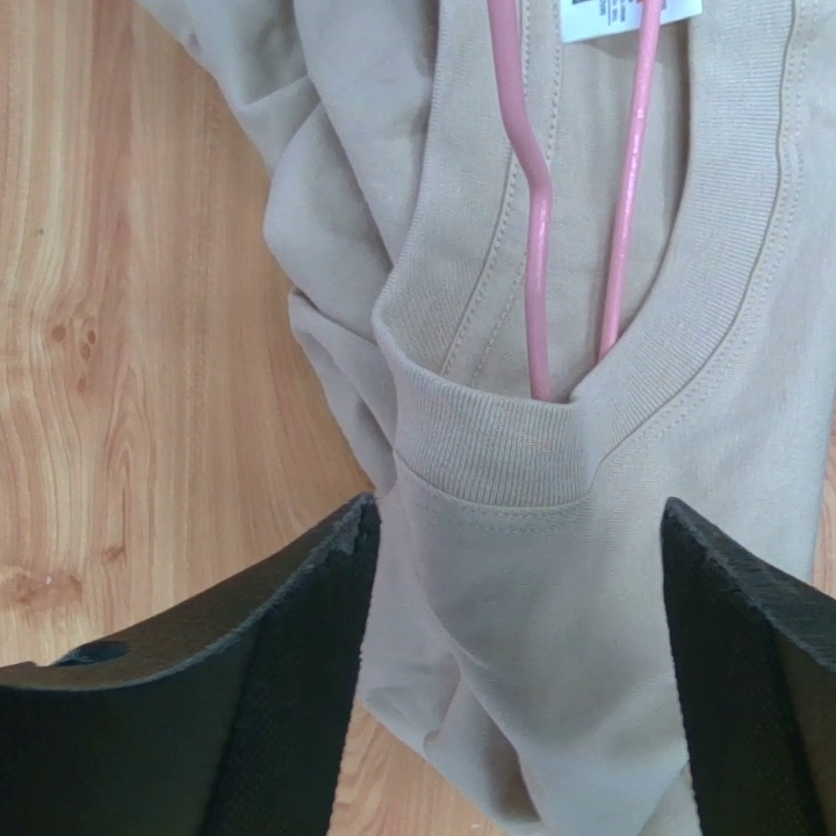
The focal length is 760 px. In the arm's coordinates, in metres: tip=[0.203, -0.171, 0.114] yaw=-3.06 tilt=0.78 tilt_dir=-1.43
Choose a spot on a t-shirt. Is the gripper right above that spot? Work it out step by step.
T-shirt: pixel (747, 348)
Where the gripper would land: (522, 513)
Error right in the picture ≈ 0.054 m
Error up in the picture ≈ 0.035 m
Picture right, in the arm's axes = (cos(yaw), sin(yaw)) = (cos(-3.06), sin(-3.06)) = (-0.997, -0.082)
Picture up, in the arm's axes = (-sin(yaw), cos(yaw)) = (0.082, -0.997)
Move = error right * picture right + error up * picture up = 0.054 * (-0.997, -0.082) + 0.035 * (0.082, -0.997) = (-0.051, -0.039) m
New position = tip + move = (0.203, -0.171) + (-0.051, -0.039) = (0.152, -0.210) m
Length of the move = sqrt((-0.051)^2 + (-0.039)^2) = 0.064 m
Lined up (within 0.02 m)? 0.064 >= 0.02, so no
